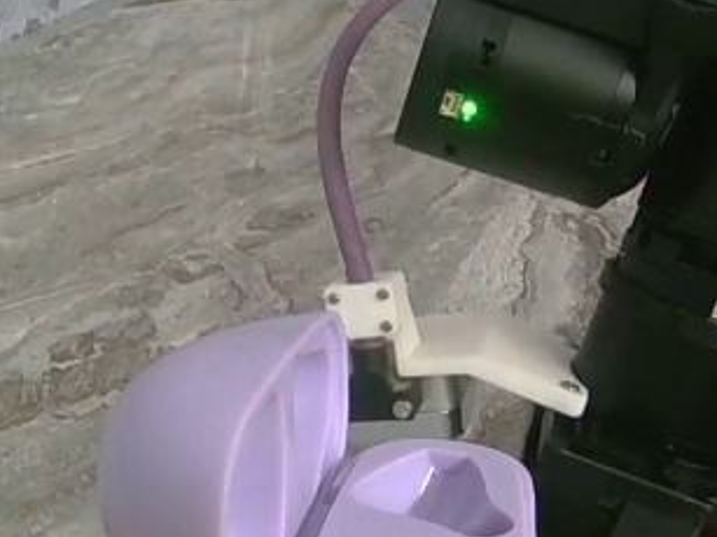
what depth is the spot at (386, 402) at
(in millimetres) Roughly is fine. Leave out the unit. -> 258
Estimate the true distance between the spot at (75, 57) and the spot at (463, 190). (in millimetres) Roughly is fine. Leave out the unit. -> 266
How far does the spot at (587, 482) lie from the point of view of this shot? (in millimetres) Roughly is fine. Leave out the unit. -> 229
distance from camera to the spot at (75, 57)? (in millimetres) Roughly is fine. Leave out the unit. -> 596
the depth at the spot at (407, 213)? (in millimetres) Roughly is fine. Leave out the unit. -> 523
Kindly provide the distance between the spot at (587, 482) and the spot at (407, 213). (in millimetres) Roughly is fine. Leave out the unit. -> 307
